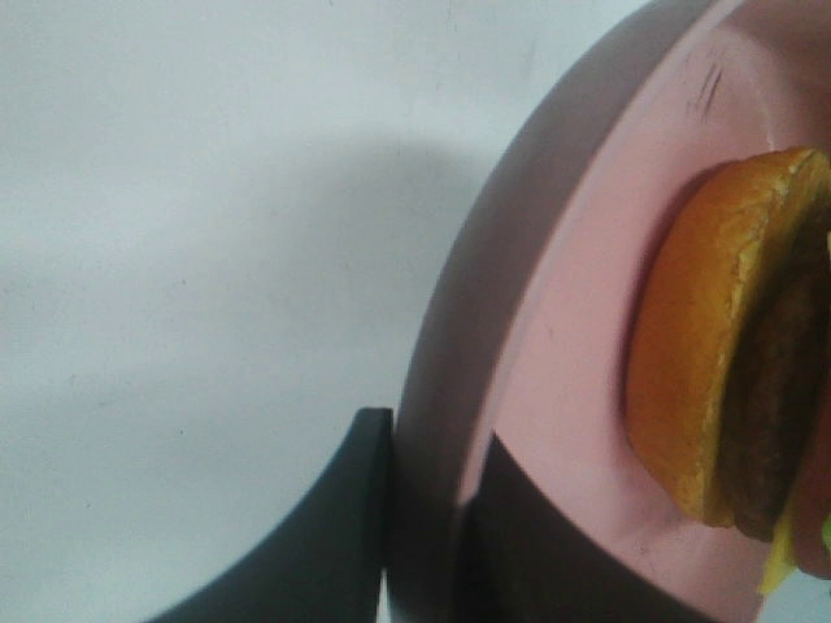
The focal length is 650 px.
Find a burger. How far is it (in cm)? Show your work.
Position in the image: (729, 386)
Endpoints: (727, 164), (727, 526)
Span in pixels = 526 - 164 = 362 px
Actual span ≈ 8.7 cm
Depth = focal length · actual span / span in pixels = 650 · 8.7 / 362 = 15.6 cm
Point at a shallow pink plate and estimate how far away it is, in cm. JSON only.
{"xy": [696, 85], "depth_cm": 14.0}
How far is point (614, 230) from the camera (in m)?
0.146
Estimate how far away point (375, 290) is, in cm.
30.6
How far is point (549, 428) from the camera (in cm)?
14.0
